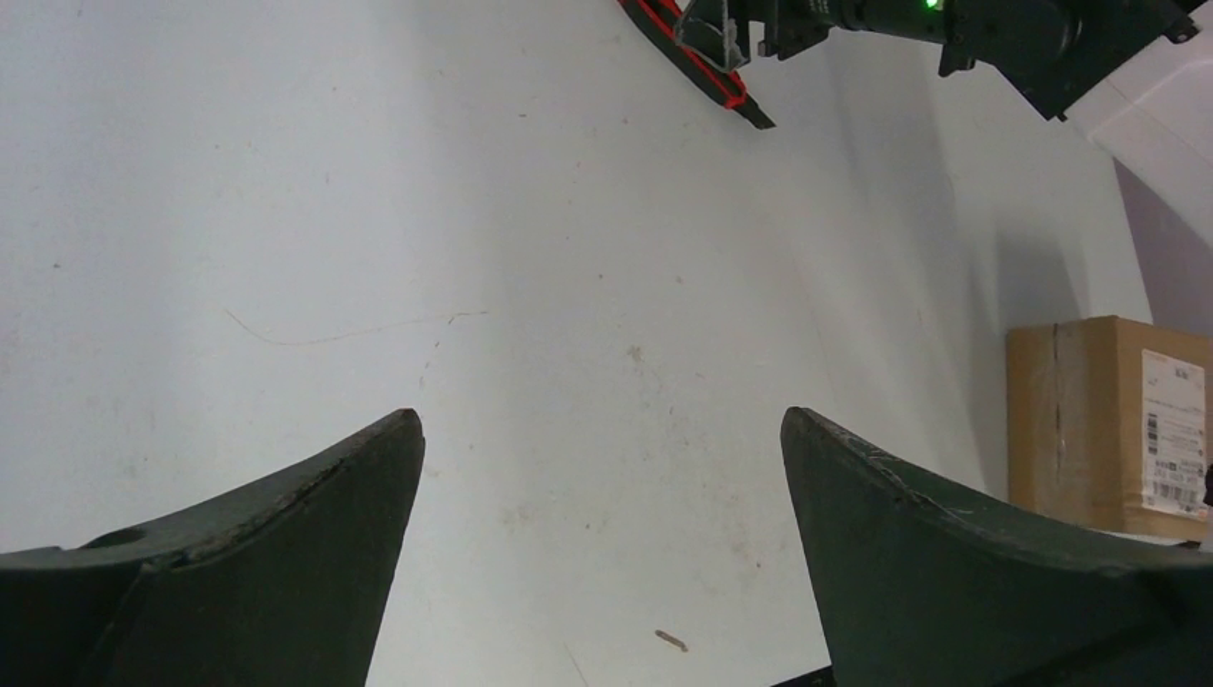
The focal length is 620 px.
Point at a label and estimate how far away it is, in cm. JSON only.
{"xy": [1173, 378], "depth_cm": 50.8}
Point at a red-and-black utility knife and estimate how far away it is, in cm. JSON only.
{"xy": [658, 27], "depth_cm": 50.2}
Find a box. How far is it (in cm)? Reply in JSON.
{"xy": [1109, 392], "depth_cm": 49.7}
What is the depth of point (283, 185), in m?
0.411
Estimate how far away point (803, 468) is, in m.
0.132
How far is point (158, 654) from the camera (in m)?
0.063
